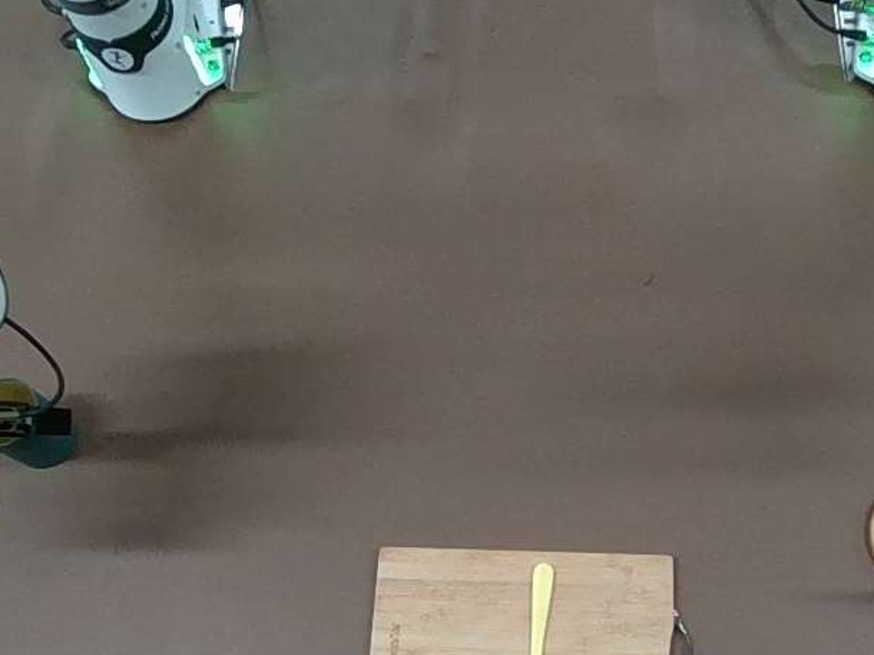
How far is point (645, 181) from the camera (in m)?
1.253
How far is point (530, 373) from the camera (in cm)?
115.4
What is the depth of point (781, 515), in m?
1.081
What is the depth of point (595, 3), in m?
1.338
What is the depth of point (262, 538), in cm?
109.0
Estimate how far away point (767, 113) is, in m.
1.284
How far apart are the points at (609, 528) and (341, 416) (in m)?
0.347
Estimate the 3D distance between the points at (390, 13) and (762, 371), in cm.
73.9
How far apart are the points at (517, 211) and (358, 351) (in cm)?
27.8
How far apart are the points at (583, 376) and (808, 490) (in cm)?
29.5
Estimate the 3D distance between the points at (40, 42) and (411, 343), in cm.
72.3
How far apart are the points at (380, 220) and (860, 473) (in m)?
0.677
